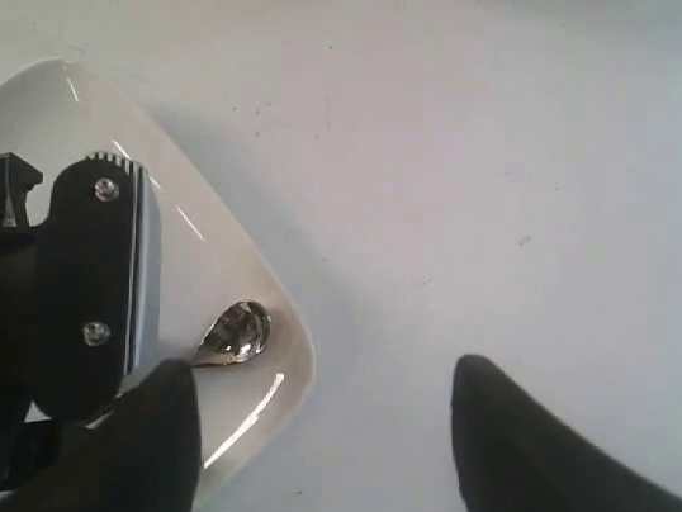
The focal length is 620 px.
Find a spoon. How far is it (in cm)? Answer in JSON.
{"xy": [236, 339], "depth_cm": 33.2}
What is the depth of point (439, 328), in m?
0.339
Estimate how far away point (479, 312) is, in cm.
34.1
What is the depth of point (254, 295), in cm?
34.2
